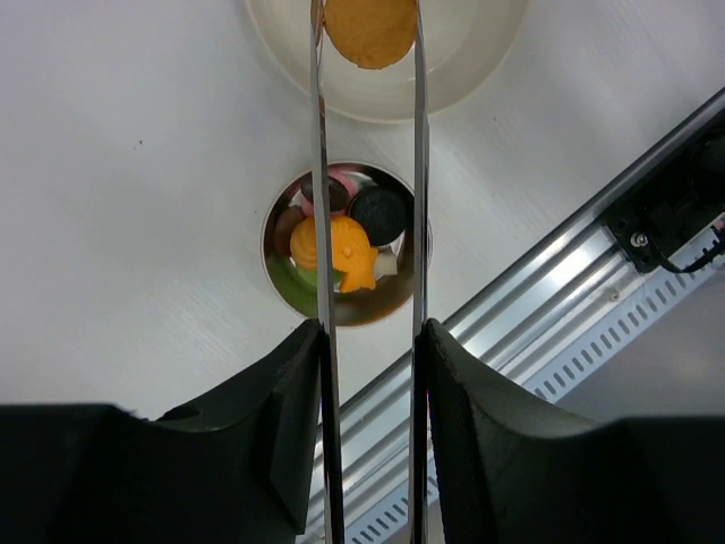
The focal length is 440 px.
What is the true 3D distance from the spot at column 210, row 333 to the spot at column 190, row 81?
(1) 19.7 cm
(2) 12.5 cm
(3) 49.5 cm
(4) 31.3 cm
(1) 19.7 cm
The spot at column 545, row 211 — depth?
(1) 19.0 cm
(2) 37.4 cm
(2) 37.4 cm
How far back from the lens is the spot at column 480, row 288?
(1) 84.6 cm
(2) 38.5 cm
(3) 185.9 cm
(2) 38.5 cm
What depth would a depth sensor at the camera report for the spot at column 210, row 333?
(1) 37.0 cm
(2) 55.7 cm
(1) 37.0 cm
